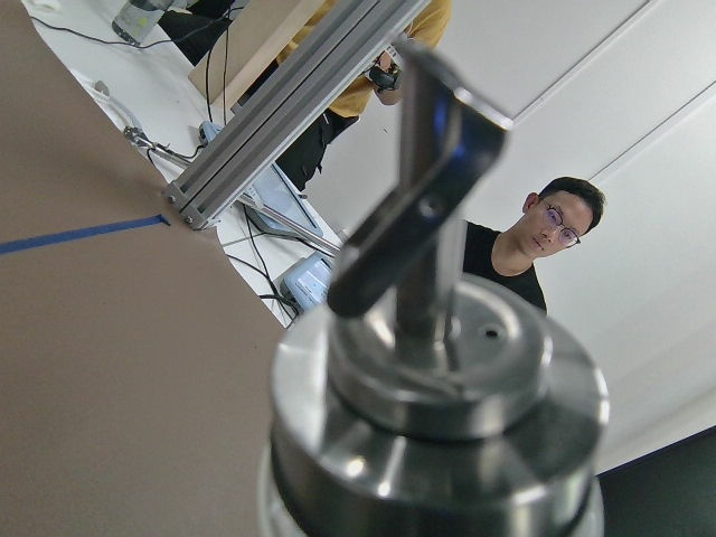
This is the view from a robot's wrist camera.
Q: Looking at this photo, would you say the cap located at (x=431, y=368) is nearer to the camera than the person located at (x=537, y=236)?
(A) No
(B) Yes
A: B
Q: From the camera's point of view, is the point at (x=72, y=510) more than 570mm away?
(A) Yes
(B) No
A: B
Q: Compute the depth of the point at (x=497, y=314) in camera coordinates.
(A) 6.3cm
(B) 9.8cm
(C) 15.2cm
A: C
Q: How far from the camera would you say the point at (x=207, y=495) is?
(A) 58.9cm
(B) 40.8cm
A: B
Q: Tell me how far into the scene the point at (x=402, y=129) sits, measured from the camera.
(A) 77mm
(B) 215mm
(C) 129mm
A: C
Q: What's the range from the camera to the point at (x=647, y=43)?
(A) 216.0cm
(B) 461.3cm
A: A
